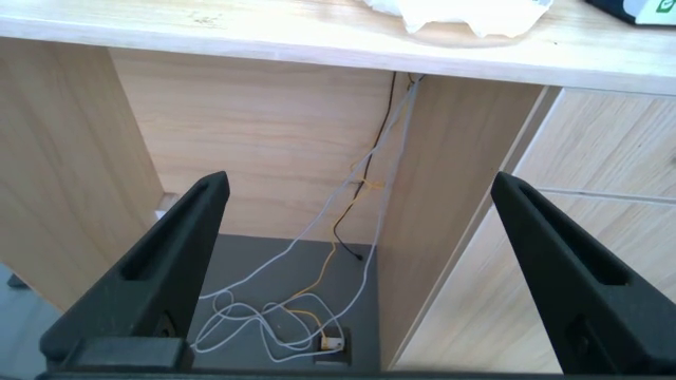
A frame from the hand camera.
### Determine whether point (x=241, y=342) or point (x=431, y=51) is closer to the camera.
point (x=431, y=51)

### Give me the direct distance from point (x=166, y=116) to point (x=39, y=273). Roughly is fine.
around 47 cm

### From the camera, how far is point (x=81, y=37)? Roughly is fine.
around 29 cm

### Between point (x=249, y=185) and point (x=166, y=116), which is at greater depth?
point (x=249, y=185)

